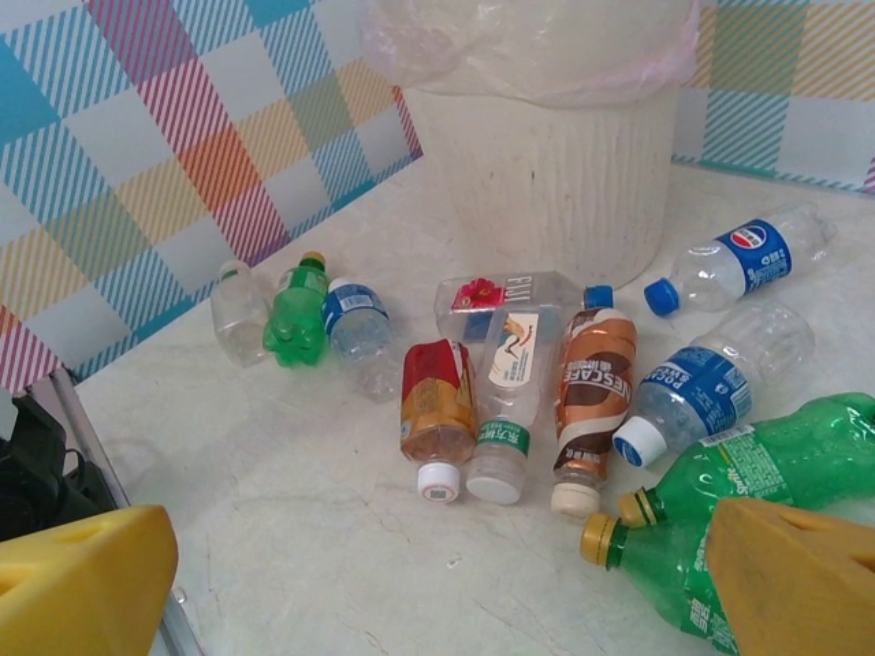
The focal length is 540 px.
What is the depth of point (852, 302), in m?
0.45
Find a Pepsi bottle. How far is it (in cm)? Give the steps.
Location: (745, 260)
Edges: (723, 233), (750, 293)
Apparent size = sqrt((750 - 723)**2 + (293 - 233)**2) = 66 px
Real size ~ 5.7 cm
Distance = focal length * real size / apparent size = 540 * 5.7 / 66 = 46.6 cm
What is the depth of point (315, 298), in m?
0.57
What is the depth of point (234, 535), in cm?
43.7
